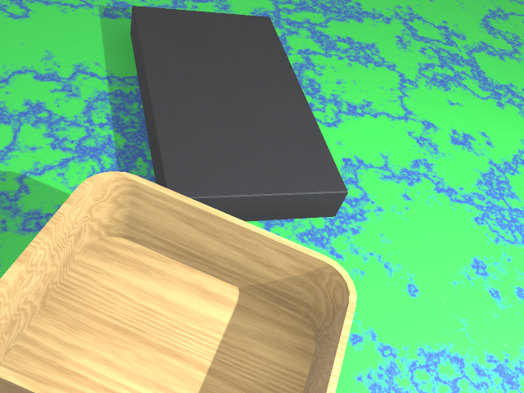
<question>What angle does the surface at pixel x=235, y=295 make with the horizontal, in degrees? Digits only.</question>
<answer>0</answer>
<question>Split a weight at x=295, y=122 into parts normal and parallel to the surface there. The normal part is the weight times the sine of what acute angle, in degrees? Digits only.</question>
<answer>90</answer>
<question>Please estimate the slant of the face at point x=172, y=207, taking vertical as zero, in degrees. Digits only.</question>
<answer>0</answer>
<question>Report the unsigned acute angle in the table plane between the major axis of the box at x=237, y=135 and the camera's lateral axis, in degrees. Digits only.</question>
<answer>75</answer>
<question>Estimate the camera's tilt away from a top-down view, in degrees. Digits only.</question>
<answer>43</answer>
